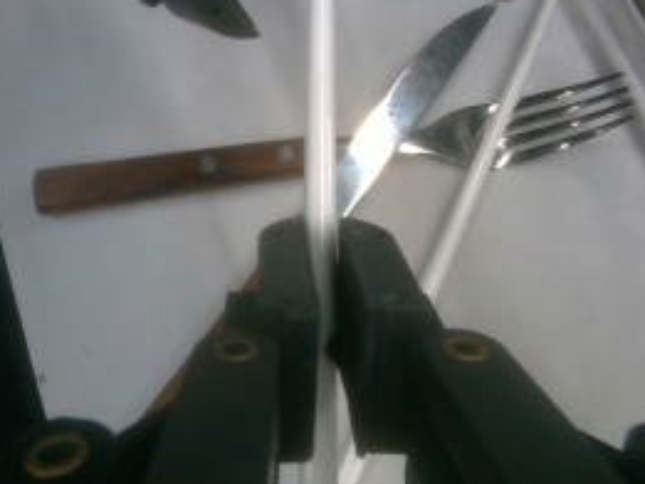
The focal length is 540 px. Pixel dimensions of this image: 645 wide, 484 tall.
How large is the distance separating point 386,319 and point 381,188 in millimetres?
123

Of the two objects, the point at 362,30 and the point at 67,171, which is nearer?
the point at 67,171

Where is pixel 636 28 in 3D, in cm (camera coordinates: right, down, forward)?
(11.7, -8.0, 20.8)

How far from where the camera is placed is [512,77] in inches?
7.83

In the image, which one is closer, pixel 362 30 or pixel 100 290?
pixel 100 290

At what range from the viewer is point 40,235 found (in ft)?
0.595

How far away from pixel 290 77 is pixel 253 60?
1.6cm

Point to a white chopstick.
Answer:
(320,102)

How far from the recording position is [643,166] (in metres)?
0.198

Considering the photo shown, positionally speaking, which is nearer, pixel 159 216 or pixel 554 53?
pixel 159 216

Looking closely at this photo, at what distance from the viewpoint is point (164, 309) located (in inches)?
7.04

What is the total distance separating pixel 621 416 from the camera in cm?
18.1

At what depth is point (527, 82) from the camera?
0.666 ft

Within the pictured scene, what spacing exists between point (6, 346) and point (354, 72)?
7.43 inches

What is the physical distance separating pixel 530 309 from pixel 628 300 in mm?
33

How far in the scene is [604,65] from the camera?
0.205 m

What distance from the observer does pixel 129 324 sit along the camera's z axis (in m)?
0.177

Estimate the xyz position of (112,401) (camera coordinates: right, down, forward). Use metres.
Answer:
(-0.069, 0.052, 0.172)
